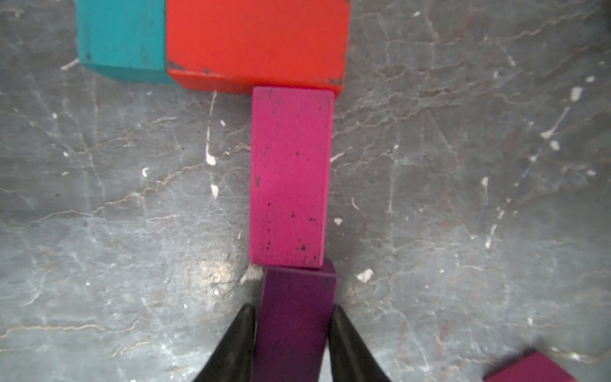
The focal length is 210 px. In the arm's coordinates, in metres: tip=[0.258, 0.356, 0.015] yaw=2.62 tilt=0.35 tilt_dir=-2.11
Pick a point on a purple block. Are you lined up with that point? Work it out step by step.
Purple block: at (294, 324)
Where the gripper would land: (295, 313)
Error right in the picture ~ 0.000 m
Error up in the picture ~ 0.004 m
Picture right, in the arm's axes = (cos(yaw), sin(yaw)) = (cos(2.62), sin(2.62)) = (-0.867, 0.498)
Picture up, in the arm's axes = (-sin(yaw), cos(yaw)) = (-0.498, -0.867)
Move = error right * picture right + error up * picture up = 0.000 * (-0.867, 0.498) + 0.004 * (-0.498, -0.867) = (-0.002, -0.003) m
Target = tip + move = (0.258, 0.356) + (-0.002, -0.003) = (0.256, 0.353) m
Length of the move = sqrt((-0.002)**2 + (-0.003)**2) = 0.004 m
Lined up (within 0.02 m)? 0.004 < 0.02, so yes
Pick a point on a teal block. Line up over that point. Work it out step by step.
Teal block: at (122, 36)
Where the gripper would land: (295, 313)
Error right in the picture ~ -0.056 m
Error up in the picture ~ 0.100 m
Picture right, in the arm's axes = (cos(yaw), sin(yaw)) = (cos(2.62), sin(2.62)) = (-0.867, 0.498)
Picture up, in the arm's axes = (-sin(yaw), cos(yaw)) = (-0.498, -0.867)
Move = error right * picture right + error up * picture up = -0.056 * (-0.867, 0.498) + 0.100 * (-0.498, -0.867) = (-0.001, -0.115) m
Target = tip + move = (0.258, 0.356) + (-0.001, -0.115) = (0.257, 0.241) m
Length of the move = sqrt((-0.001)**2 + (-0.115)**2) = 0.115 m
Lined up before moving (within 0.02 m)? 0.115 >= 0.02, so no
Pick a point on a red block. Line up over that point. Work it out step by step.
Red block: at (258, 43)
Where the gripper would land: (295, 313)
Error right in the picture ~ -0.012 m
Error up in the picture ~ 0.098 m
Picture right, in the arm's axes = (cos(yaw), sin(yaw)) = (cos(2.62), sin(2.62)) = (-0.867, 0.498)
Picture up, in the arm's axes = (-sin(yaw), cos(yaw)) = (-0.498, -0.867)
Move = error right * picture right + error up * picture up = -0.012 * (-0.867, 0.498) + 0.098 * (-0.498, -0.867) = (-0.038, -0.091) m
Target = tip + move = (0.258, 0.356) + (-0.038, -0.091) = (0.220, 0.265) m
Length of the move = sqrt((-0.038)**2 + (-0.091)**2) = 0.099 m
Lined up before moving (within 0.02 m)? 0.099 >= 0.02, so no
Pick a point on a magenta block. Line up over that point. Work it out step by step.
Magenta block: at (290, 175)
Where the gripper would land: (295, 313)
Error right in the picture ~ -0.002 m
Error up in the picture ~ 0.058 m
Picture right, in the arm's axes = (cos(yaw), sin(yaw)) = (cos(2.62), sin(2.62)) = (-0.867, 0.498)
Picture up, in the arm's axes = (-sin(yaw), cos(yaw)) = (-0.498, -0.867)
Move = error right * picture right + error up * picture up = -0.002 * (-0.867, 0.498) + 0.058 * (-0.498, -0.867) = (-0.027, -0.051) m
Target = tip + move = (0.258, 0.356) + (-0.027, -0.051) = (0.231, 0.305) m
Length of the move = sqrt((-0.027)**2 + (-0.051)**2) = 0.058 m
Lined up before moving (within 0.02 m)? 0.058 >= 0.02, so no
